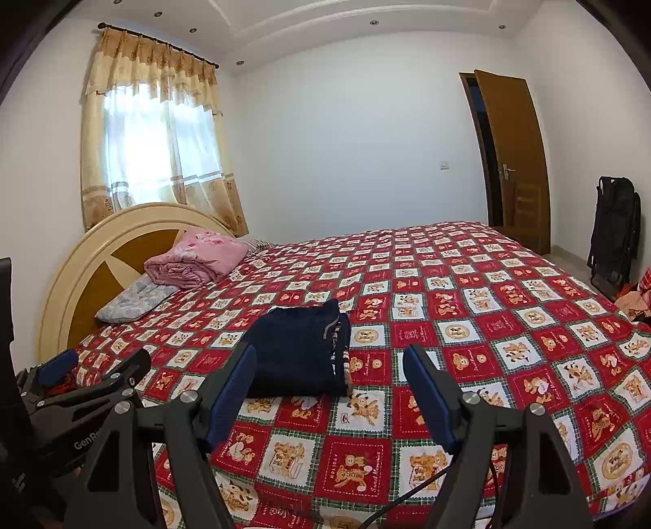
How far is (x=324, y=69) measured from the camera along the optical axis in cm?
192.9

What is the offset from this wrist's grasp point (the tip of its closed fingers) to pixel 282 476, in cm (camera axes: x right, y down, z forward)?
(-6.3, 22.8, 12.9)

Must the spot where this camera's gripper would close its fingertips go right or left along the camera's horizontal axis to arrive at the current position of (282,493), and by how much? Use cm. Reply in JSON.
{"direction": "left", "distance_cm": 6.1}

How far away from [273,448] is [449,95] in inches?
115.71

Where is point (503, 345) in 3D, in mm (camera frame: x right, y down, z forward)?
(324, 120, 367)

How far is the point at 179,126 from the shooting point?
1.404 m

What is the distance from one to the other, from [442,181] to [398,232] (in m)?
1.177

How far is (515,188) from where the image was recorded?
179.8cm

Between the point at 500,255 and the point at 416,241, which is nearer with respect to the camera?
the point at 500,255

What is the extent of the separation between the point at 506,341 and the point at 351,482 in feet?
1.202

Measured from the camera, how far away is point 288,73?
6.485 feet

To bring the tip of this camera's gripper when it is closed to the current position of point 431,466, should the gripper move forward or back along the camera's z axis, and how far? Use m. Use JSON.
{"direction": "forward", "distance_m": 0.095}

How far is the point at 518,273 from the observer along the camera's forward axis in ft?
1.986

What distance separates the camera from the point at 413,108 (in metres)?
1.955

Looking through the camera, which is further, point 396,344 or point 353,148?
point 353,148

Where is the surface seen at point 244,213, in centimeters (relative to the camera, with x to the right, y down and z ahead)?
(-87.1, -69.6, 244.2)

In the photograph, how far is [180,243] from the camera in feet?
4.408

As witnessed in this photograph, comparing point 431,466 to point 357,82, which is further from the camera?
point 357,82

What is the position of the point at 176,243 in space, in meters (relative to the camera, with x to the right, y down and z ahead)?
(-1.015, -0.244, 1.449)

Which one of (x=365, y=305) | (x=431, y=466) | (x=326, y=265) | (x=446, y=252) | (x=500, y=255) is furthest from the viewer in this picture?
(x=326, y=265)

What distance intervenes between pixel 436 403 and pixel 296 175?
8.215ft

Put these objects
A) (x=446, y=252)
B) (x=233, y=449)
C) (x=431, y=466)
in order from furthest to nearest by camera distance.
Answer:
(x=446, y=252), (x=233, y=449), (x=431, y=466)

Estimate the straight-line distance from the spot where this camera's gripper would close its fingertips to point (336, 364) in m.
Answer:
0.273

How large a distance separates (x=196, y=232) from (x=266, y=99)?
67.96 inches

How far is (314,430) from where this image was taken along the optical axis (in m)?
0.319

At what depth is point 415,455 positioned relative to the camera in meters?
0.246

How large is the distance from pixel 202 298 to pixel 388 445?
37.18 inches
